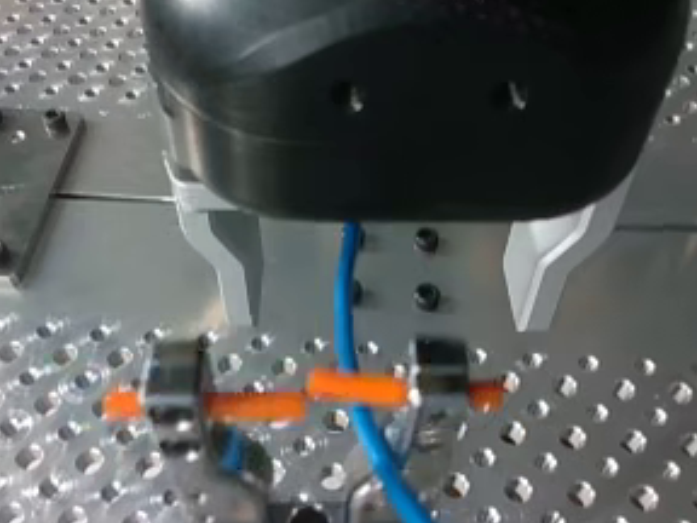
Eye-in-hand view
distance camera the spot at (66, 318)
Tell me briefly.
Roughly 27.7 centimetres from the viewpoint.
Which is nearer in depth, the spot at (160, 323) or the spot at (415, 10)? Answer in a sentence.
The spot at (415, 10) is in front.
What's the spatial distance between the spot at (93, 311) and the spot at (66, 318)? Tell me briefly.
approx 1.0 centimetres
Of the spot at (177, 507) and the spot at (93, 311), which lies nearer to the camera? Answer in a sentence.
That's the spot at (177, 507).
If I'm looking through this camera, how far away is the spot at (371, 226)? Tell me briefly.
Maybe 30.9 centimetres.
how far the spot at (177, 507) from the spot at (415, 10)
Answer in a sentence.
It comes to 20.0 centimetres.
